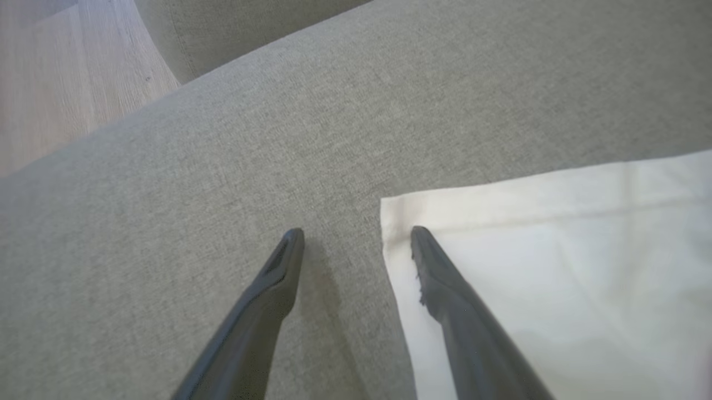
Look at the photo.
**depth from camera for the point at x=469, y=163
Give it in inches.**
4.2 inches.

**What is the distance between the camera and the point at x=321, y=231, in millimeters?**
103 millimeters.

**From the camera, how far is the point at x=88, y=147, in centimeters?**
12.4 centimeters.

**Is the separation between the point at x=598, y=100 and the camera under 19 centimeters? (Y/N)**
Y.

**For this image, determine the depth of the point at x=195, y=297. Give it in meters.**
0.096 meters.

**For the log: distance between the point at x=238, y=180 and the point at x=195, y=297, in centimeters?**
4.7 centimeters.

